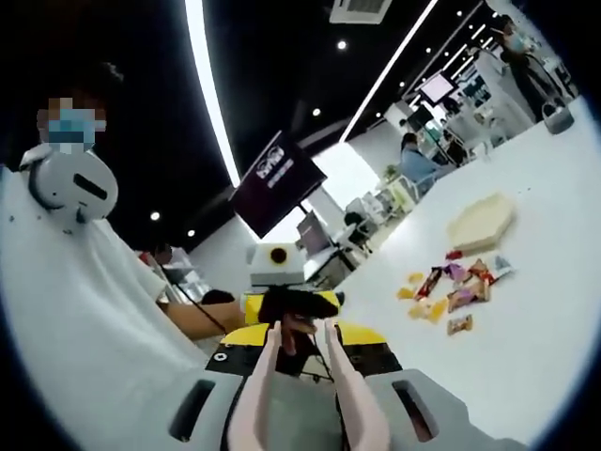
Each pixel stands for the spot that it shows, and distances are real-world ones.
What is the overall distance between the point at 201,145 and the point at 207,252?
112.50 inches

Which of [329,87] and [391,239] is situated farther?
[329,87]

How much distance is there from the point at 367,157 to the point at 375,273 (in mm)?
5611

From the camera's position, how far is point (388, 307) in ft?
1.405

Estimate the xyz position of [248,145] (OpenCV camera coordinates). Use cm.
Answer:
(-103.0, -161.4, 332.8)

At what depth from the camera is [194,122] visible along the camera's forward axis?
2061mm

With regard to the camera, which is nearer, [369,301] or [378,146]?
[369,301]

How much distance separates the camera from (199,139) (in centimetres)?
238.3

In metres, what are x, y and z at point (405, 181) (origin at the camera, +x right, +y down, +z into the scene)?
(2.006, -1.007, 3.503)

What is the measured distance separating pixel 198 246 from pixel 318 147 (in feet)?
14.021

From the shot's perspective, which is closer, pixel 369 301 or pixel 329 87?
pixel 369 301

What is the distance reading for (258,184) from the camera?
3.626ft

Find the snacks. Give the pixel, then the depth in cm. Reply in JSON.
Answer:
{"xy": [459, 297], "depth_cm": 24.7}

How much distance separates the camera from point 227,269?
14.729 feet

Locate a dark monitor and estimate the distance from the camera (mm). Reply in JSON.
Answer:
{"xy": [277, 183], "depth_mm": 1057}

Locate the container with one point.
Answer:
(481, 222)

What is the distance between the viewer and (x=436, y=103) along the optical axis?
1.766m

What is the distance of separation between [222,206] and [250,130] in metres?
1.996

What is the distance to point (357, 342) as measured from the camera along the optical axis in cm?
8.1

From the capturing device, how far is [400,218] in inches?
154.28
